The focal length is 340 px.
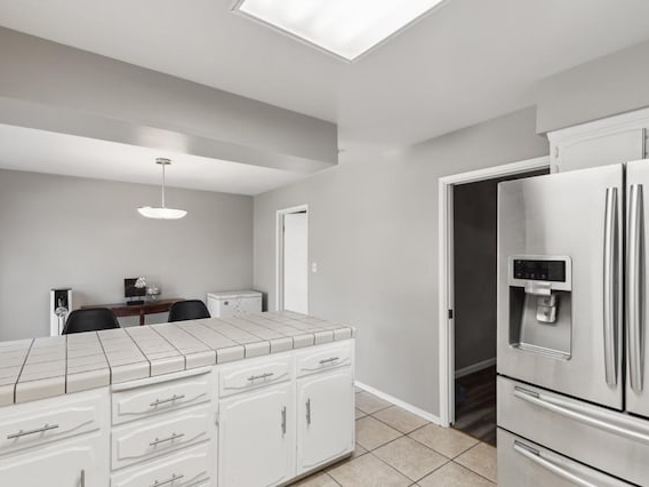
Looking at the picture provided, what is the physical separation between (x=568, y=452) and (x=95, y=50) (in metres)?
2.94

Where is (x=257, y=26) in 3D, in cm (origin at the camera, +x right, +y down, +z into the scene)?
(-30, -96, 151)

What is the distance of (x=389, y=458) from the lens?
2425mm

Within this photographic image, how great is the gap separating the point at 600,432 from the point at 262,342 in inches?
62.9

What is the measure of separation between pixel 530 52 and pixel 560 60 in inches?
8.3

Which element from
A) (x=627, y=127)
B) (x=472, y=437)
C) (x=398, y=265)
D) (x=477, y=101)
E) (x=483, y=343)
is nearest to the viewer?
(x=627, y=127)

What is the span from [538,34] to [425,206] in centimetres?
159

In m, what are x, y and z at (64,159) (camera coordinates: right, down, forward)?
(-2.84, -0.91, 3.63)

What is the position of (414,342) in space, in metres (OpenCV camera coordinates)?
(0.81, 0.90, 3.14)

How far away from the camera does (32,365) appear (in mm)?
1518

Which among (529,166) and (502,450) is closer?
(502,450)

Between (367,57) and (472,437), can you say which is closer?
(367,57)

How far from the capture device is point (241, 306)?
535 cm

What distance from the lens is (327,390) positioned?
2204 mm

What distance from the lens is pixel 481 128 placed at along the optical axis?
2.64m

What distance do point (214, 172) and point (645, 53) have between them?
3903 millimetres

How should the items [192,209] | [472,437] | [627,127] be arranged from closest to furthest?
[627,127] → [472,437] → [192,209]

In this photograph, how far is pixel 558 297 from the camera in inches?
66.1

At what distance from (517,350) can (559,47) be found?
1.51 m

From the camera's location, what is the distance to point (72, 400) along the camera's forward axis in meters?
1.40

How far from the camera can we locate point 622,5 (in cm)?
141

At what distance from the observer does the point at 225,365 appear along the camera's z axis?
5.95 feet

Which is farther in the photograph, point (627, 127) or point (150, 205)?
point (150, 205)
